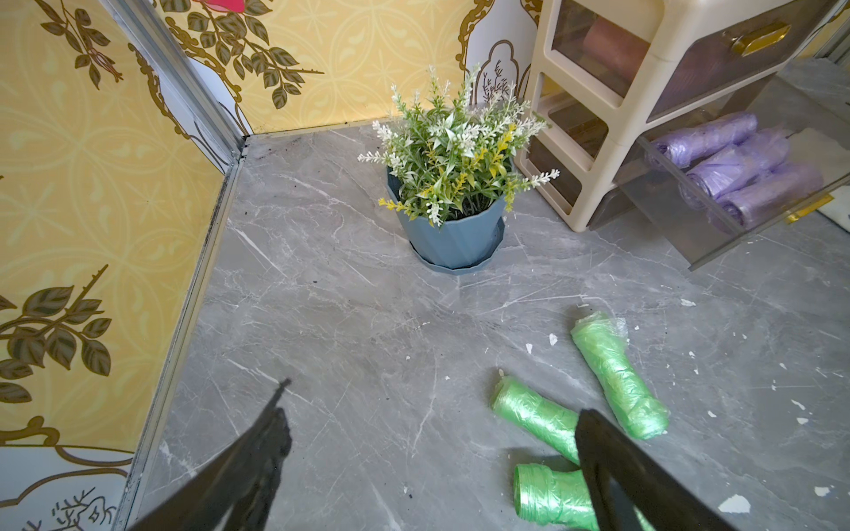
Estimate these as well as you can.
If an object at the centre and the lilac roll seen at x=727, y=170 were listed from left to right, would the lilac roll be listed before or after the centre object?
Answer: after
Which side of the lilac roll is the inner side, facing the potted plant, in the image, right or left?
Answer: left
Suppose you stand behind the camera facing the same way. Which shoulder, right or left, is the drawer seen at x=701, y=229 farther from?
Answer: left
